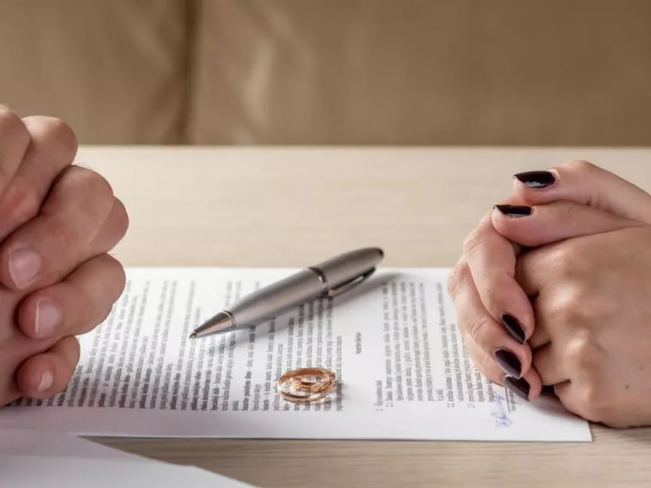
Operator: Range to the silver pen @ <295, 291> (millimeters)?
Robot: 748 millimeters
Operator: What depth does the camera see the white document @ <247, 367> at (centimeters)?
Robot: 69 centimeters
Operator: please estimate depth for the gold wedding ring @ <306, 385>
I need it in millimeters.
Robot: 668 millimeters
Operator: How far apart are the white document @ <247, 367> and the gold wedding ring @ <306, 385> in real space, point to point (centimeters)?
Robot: 4 centimeters
